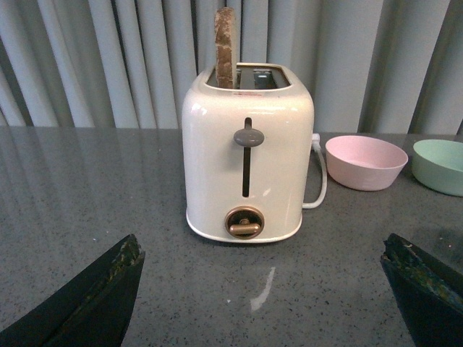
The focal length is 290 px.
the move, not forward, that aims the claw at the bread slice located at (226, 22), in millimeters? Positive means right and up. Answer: -14, 61
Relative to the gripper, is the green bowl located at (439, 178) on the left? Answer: no
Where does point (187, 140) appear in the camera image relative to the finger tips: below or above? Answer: above
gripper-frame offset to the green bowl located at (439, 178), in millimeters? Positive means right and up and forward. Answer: 289, -136, 275
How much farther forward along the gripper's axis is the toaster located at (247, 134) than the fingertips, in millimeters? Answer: 134
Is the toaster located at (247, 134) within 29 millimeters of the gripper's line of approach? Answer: yes
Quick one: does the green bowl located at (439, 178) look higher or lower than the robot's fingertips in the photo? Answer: higher
